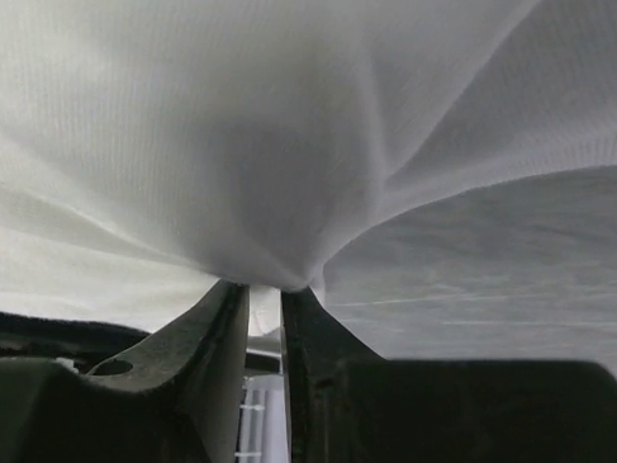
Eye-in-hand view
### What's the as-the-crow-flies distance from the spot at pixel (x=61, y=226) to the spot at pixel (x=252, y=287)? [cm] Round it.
I get 5cm.

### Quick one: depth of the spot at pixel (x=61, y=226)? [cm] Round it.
12cm.

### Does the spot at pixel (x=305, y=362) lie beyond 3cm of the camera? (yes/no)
Yes

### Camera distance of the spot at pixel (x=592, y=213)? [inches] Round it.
Somewhere near 4in.

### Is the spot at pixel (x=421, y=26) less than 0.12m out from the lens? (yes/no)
Yes

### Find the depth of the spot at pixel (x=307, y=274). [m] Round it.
Looks like 0.14m.

